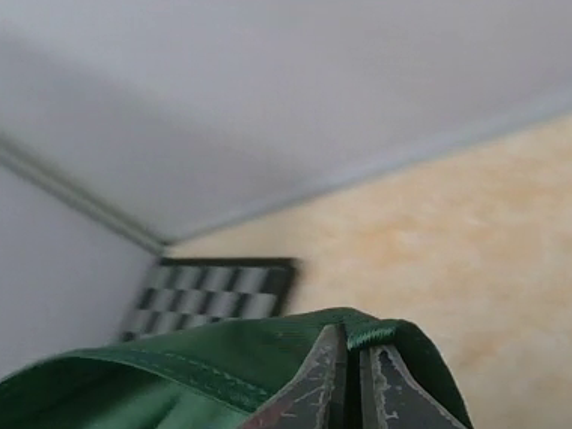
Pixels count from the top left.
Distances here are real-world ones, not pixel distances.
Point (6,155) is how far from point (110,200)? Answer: roughly 15.6 cm
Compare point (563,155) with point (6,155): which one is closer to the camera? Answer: That would be point (563,155).
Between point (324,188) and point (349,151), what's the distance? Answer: That's roughly 7.8 cm.
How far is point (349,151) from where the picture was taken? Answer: Estimated at 82.5 cm.
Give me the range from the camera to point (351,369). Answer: It's 11.8 cm away.
